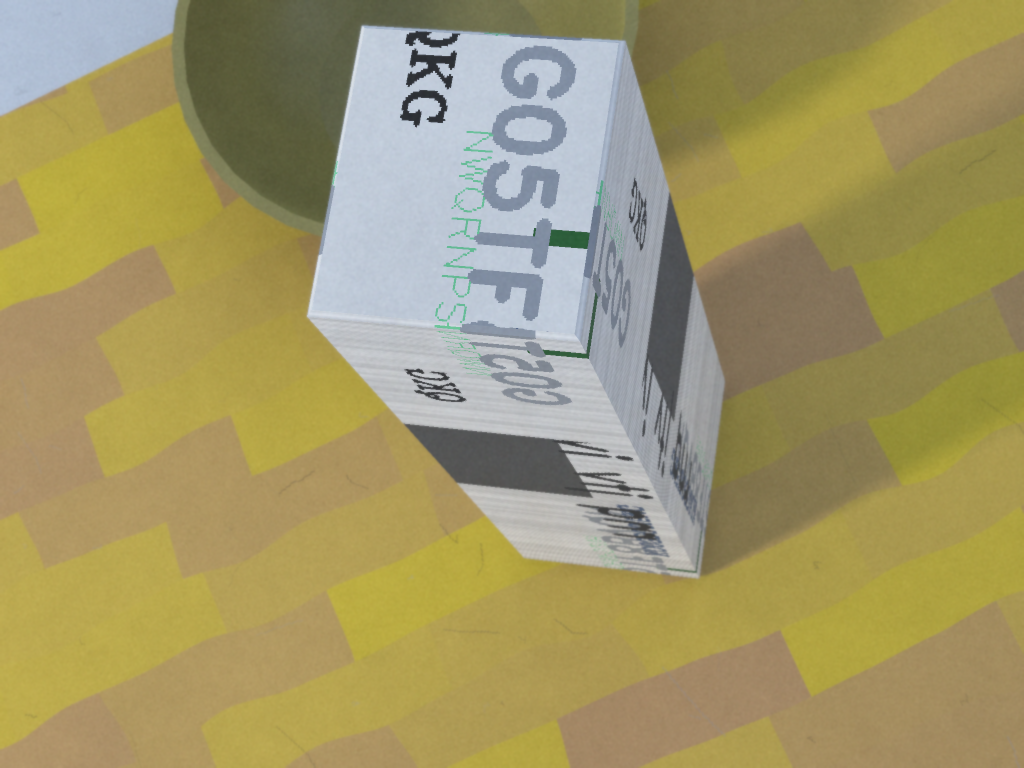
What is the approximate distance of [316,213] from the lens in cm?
45.3

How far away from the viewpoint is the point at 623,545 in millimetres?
410

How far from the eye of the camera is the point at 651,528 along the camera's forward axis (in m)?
0.39

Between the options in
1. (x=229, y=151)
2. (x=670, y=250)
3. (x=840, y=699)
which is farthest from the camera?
(x=229, y=151)

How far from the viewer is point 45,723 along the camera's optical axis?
453 mm

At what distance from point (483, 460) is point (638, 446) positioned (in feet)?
0.11

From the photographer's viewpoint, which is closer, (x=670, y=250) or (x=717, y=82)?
(x=670, y=250)

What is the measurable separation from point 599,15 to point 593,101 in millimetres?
184

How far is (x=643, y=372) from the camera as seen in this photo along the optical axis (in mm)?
328

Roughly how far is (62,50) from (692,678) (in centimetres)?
22.8

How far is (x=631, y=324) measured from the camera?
1.022 ft

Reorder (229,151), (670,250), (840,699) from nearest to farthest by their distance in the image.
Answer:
(670,250) → (840,699) → (229,151)

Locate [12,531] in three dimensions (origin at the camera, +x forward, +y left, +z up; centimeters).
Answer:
(46.8, 11.9, -3.5)

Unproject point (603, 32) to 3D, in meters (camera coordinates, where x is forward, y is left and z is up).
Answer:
(0.456, -0.021, 0.081)

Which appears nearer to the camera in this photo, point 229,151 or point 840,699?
point 840,699

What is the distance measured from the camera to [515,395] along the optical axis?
0.30m

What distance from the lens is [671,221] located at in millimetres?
342

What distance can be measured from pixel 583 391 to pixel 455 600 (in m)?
0.16

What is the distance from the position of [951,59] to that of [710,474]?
0.375ft

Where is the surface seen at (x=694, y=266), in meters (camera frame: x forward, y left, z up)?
(0.455, -0.042, 0.027)

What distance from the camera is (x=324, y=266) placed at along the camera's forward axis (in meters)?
0.28

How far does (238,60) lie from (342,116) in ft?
0.09

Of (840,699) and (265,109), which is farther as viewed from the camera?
(265,109)
